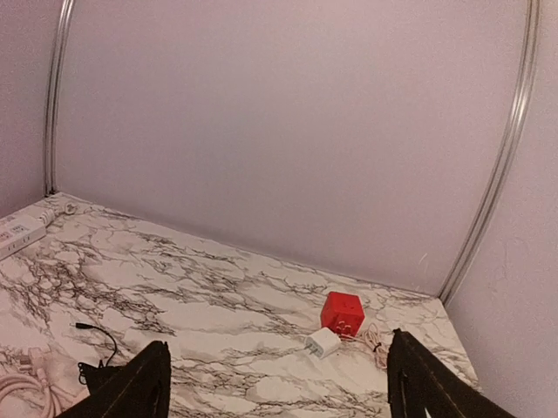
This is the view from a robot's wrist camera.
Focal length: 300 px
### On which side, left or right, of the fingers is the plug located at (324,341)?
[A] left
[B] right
B

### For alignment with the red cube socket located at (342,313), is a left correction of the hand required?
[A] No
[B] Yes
A

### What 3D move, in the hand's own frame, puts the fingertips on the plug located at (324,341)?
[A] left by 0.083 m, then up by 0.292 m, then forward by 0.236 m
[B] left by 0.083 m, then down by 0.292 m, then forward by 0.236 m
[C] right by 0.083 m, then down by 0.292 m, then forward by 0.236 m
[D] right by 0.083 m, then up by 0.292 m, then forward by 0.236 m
C

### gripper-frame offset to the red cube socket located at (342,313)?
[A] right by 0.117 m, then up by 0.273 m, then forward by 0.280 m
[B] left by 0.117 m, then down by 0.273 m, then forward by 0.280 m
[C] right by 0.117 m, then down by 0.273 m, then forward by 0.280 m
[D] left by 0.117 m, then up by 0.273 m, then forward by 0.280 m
C

